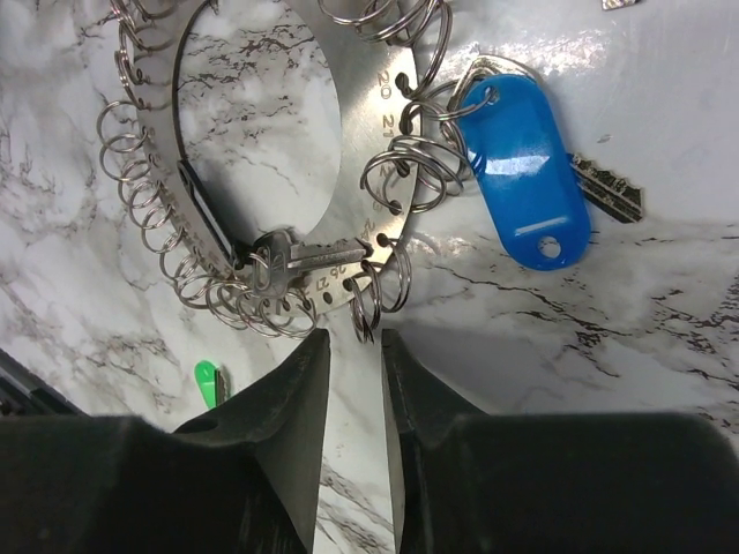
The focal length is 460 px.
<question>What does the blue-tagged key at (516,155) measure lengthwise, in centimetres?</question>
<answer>4.8 centimetres</answer>
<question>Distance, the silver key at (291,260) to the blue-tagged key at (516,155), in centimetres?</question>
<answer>8.7 centimetres</answer>
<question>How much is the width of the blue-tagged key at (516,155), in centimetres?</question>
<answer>2.1 centimetres</answer>
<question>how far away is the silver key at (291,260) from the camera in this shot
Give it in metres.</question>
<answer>0.162 metres</answer>
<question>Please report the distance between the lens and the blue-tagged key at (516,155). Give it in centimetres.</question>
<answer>10.7 centimetres</answer>
